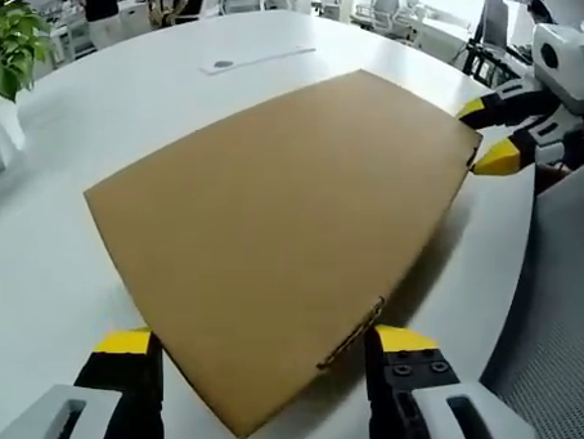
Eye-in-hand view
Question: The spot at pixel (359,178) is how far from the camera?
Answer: 15.2 centimeters

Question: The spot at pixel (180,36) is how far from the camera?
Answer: 64.4 centimeters

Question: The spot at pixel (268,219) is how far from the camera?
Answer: 12.7 centimeters

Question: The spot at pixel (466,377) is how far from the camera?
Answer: 16.3 centimeters

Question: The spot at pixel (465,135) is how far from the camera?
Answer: 20.3 centimeters

